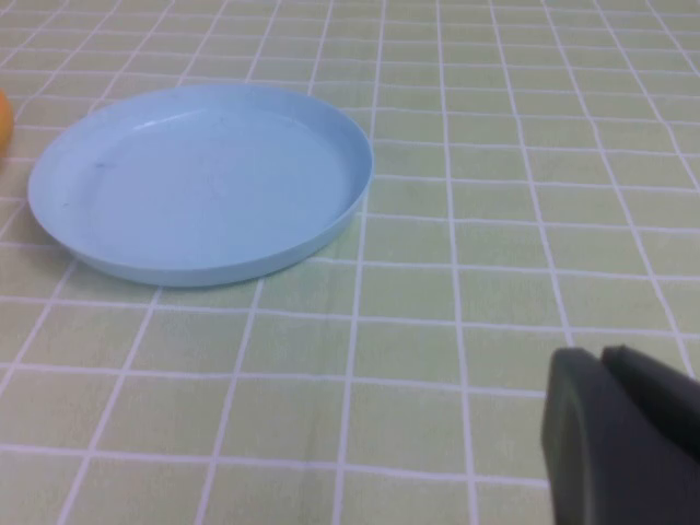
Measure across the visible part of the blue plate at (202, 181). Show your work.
True size ≈ 17.9 cm
Opposite edges: (27, 190), (368, 182)
Size in the image = √((368 - 27)² + (190 - 182)²) = 341 px
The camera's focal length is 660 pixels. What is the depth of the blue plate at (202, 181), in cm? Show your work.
Depth = focal length × true size / size in the image = 660 × 17.9 / 341 = 34.6 cm
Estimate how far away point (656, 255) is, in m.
0.343
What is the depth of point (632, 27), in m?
0.549
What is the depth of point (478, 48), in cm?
51.5
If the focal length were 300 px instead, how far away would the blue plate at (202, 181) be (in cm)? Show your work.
Depth = focal length × true size / size in the image = 300 × 17.9 / 341 = 15.7 cm
